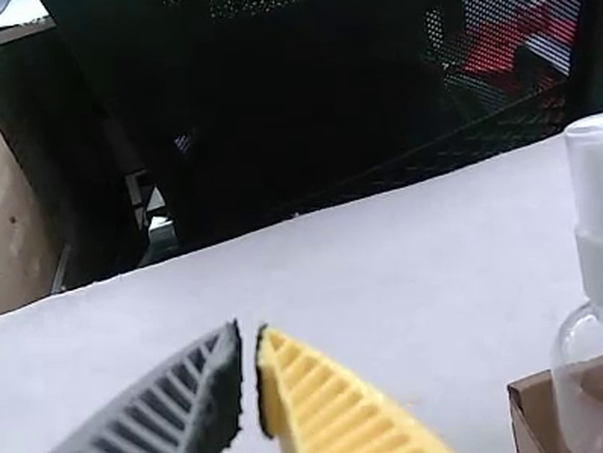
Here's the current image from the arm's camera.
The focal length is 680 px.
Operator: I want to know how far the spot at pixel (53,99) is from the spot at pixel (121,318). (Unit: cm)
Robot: approx. 113.8 centimeters
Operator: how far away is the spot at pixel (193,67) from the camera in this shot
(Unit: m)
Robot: approx. 0.535 meters
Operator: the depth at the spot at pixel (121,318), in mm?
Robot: approx. 395 millimeters
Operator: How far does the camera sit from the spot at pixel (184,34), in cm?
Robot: approx. 51.2 centimeters
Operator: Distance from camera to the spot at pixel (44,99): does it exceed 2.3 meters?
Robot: no
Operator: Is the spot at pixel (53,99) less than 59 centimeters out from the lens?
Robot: no
